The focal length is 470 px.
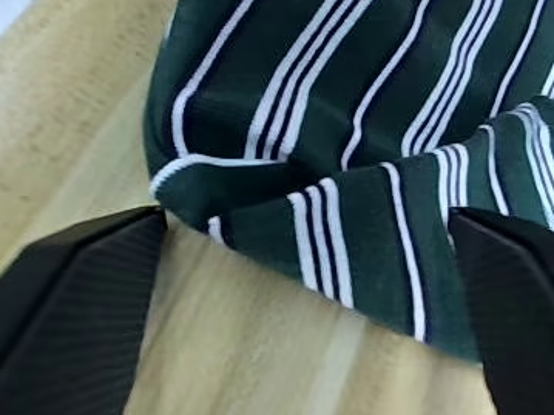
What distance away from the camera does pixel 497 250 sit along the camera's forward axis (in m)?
0.078

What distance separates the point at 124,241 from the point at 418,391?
0.280 feet

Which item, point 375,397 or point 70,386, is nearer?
point 70,386

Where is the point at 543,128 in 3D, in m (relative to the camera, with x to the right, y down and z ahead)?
(0.083, -0.025, 0.140)

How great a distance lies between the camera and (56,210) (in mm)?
106

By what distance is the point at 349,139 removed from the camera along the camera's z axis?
0.408ft

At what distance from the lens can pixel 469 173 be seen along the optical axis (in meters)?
0.129

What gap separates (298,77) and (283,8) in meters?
0.019

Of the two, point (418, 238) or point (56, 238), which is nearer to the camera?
point (56, 238)

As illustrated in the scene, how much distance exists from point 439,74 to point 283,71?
0.176 ft

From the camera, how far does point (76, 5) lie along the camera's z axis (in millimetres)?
113

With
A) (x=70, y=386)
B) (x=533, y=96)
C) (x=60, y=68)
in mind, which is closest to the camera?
(x=70, y=386)

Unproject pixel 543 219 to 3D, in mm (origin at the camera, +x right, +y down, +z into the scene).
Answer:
(77, 4, 132)

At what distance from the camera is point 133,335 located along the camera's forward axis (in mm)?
90

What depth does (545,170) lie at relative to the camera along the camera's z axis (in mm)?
136

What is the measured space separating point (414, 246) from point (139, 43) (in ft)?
0.282

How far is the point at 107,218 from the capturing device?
8.8cm

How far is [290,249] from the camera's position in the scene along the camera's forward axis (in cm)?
11.2

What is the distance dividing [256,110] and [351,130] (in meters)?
0.028

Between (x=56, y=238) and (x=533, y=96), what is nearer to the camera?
(x=56, y=238)

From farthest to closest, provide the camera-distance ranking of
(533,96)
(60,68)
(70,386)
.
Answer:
1. (533,96)
2. (60,68)
3. (70,386)

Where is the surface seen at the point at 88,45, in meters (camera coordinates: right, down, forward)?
(-0.045, -0.039, 0.113)
